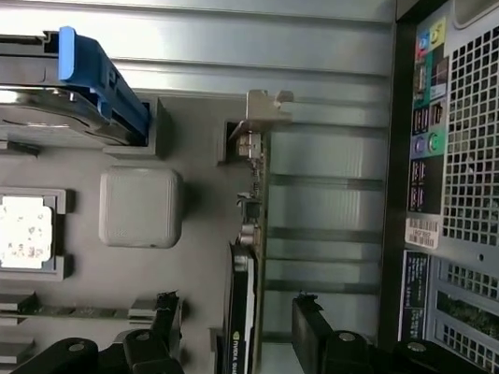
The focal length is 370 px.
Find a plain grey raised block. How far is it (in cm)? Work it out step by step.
Location: (140, 206)
Endpoints: (99, 205), (182, 209)
Size in the image = √((182 - 99)² + (209 - 205)²) = 83 px
True size ≈ 3.0 cm
Distance = focal length · true size / size in the image = 370 · 3.0 / 83 = 13.4 cm
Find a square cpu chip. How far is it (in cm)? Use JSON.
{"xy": [20, 230], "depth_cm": 25.5}
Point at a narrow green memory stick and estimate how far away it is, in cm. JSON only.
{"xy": [57, 311], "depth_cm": 25.5}
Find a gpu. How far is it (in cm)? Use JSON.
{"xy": [246, 275], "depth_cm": 19.6}
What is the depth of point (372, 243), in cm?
27.6
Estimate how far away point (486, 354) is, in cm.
20.4
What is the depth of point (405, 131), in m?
0.259
